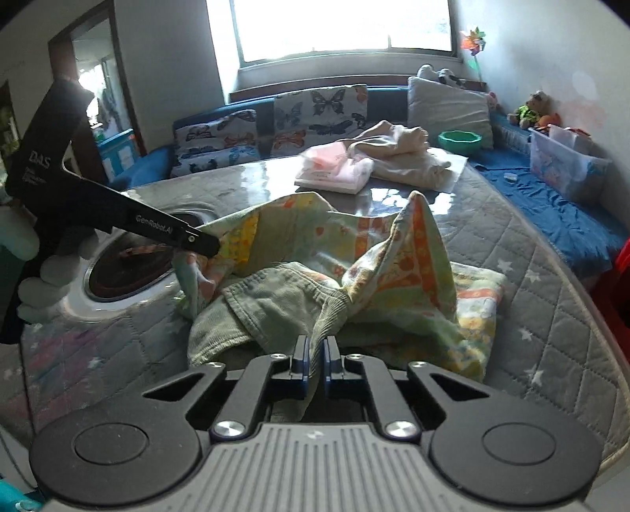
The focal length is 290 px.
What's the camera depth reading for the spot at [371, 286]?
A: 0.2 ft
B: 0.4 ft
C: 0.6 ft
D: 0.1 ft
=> C
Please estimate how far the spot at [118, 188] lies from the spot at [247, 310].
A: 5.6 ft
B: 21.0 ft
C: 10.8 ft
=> A
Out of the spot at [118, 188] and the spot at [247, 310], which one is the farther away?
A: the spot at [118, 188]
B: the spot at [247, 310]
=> A
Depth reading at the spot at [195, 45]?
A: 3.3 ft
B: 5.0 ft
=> B
